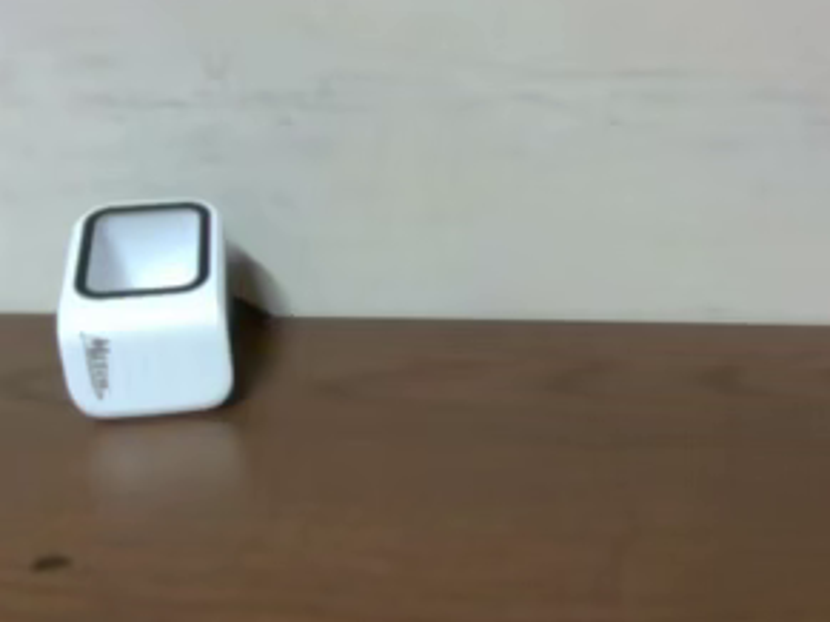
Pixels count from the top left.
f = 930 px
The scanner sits 0.485 m from the camera.
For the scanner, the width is 0.087 m.
